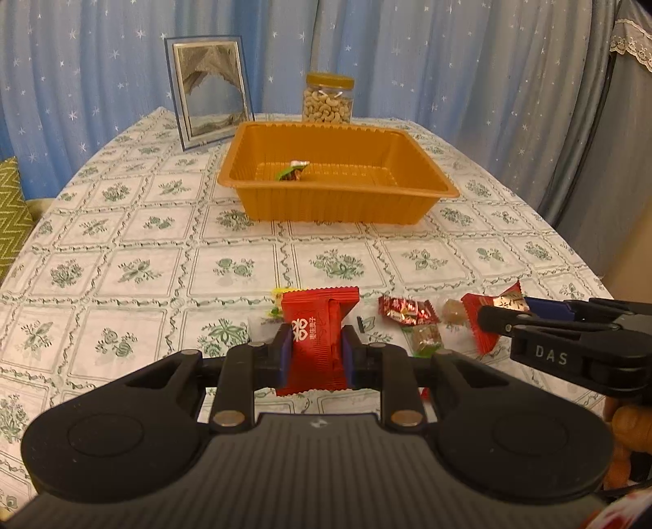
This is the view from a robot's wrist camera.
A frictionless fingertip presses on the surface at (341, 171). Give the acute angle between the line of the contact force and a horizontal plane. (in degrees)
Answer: Approximately 86°
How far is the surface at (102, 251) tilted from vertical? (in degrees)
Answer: Approximately 90°
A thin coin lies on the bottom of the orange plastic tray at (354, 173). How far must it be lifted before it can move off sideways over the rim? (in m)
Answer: Approximately 0.061 meters
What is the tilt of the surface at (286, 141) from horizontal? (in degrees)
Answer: Approximately 78°
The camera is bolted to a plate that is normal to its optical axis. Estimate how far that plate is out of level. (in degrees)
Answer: Approximately 48°
